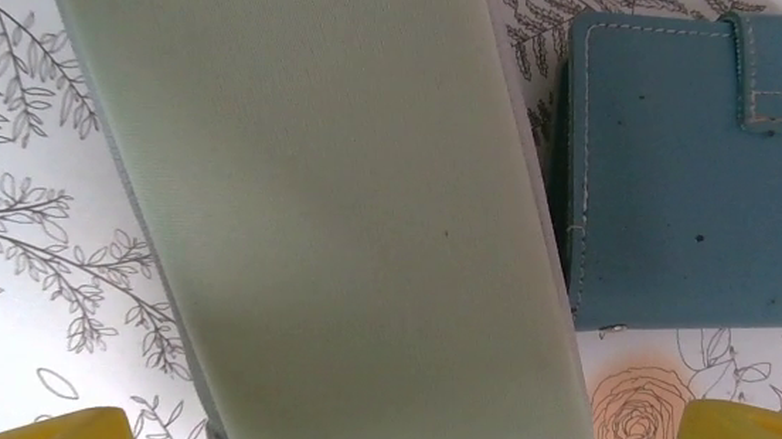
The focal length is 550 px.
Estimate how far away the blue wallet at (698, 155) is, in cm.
13.5
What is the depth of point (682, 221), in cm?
13.2
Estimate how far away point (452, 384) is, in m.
0.10
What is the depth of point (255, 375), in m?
0.10
